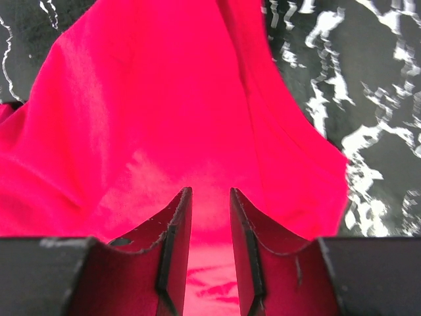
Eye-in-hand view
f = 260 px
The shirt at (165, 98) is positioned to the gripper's left.
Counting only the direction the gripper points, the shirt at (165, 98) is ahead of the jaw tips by 5.9 centimeters.
